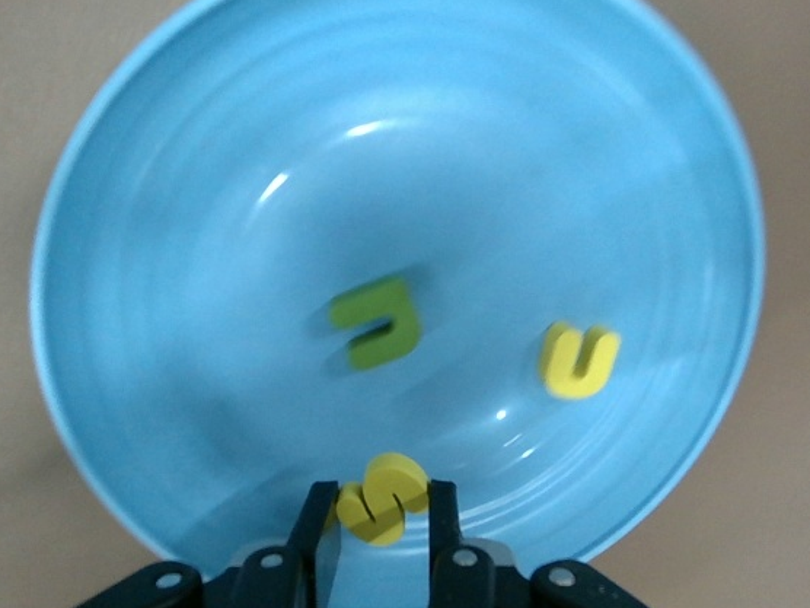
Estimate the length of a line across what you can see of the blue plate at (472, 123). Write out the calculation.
True size ~ 19.2 cm
Edge pixels: (33, 262), (761, 252)
Apparent size = sqrt((761 - 33)**2 + (262 - 252)**2) = 728 px
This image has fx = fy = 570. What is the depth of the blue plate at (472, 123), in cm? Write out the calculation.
Distance = focal length * true size / apparent size = 570 * 19.2 / 728 = 15.0 cm
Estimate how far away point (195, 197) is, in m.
0.15
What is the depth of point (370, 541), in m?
0.15
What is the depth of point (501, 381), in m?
0.18
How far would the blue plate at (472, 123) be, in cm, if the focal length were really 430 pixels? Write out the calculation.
Distance = focal length * true size / apparent size = 430 * 19.2 / 728 = 11.3 cm
